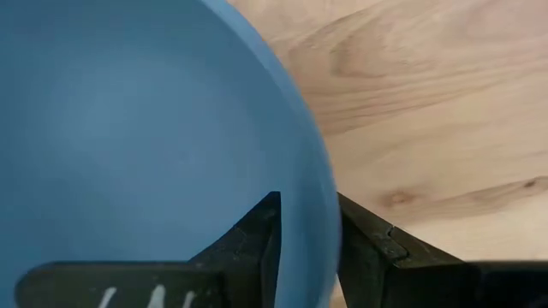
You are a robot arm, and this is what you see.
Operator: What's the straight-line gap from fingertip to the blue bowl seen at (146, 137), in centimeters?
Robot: Approx. 8.6 cm.
